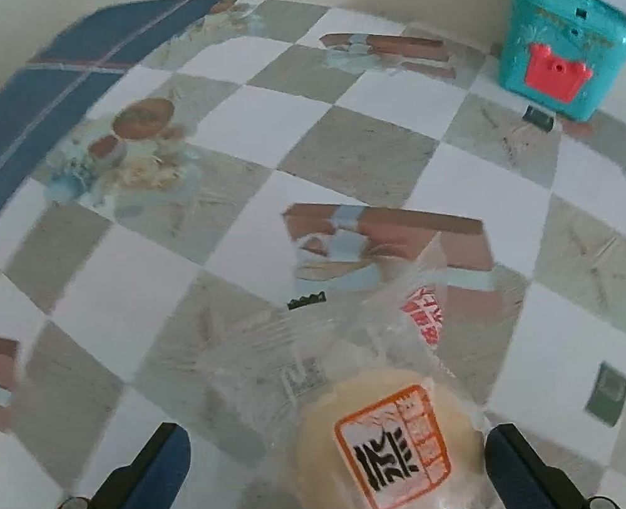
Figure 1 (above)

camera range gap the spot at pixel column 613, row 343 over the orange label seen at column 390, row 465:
5 cm
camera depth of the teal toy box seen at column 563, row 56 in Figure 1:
18 cm
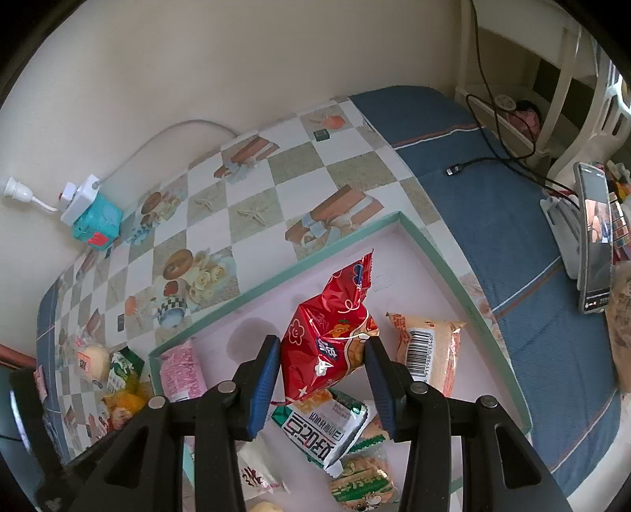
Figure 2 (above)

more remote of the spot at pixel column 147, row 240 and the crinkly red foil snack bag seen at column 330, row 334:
the spot at pixel column 147, row 240
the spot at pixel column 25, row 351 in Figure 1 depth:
16 cm
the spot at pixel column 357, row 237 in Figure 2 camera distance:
21 cm
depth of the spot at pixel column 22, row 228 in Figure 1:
20 cm
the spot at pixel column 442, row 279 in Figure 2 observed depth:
19 cm
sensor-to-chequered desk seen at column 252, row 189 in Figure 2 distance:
29 cm
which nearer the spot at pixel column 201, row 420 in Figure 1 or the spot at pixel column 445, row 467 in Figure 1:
the spot at pixel column 445, row 467 in Figure 1
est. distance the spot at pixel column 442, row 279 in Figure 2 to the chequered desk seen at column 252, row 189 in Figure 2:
24 cm
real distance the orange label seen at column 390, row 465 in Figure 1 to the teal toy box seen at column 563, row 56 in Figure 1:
24 cm
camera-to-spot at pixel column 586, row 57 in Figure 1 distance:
17 cm
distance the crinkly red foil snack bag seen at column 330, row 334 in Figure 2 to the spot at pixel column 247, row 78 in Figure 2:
38 cm
